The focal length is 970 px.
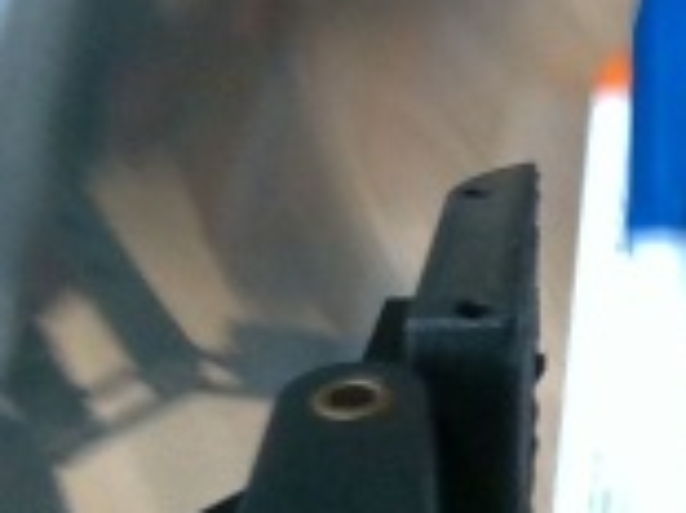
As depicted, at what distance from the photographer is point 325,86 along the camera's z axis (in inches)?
9.52

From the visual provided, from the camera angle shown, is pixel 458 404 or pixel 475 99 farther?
pixel 475 99

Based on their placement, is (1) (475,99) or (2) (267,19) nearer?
(1) (475,99)

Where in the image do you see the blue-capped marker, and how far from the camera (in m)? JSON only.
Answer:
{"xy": [683, 342], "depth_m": 0.135}

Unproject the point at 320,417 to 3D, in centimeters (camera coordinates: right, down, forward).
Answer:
(-0.1, 1.2, 7.5)

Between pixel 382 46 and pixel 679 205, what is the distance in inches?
4.44

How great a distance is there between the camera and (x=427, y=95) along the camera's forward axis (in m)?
0.223

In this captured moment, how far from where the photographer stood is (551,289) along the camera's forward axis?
0.197 m

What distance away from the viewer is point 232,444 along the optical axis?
24.1 centimetres

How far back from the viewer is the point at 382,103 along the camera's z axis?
23.1cm

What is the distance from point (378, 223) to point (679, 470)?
0.109 m

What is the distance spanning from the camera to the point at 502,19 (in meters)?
0.213

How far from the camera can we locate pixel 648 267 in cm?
13.8

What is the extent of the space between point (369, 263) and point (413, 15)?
0.196ft

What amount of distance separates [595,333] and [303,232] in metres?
0.101

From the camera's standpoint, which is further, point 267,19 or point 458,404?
point 267,19

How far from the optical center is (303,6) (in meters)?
0.249

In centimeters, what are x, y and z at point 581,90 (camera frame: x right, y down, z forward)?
(5.1, -3.5, 19.9)
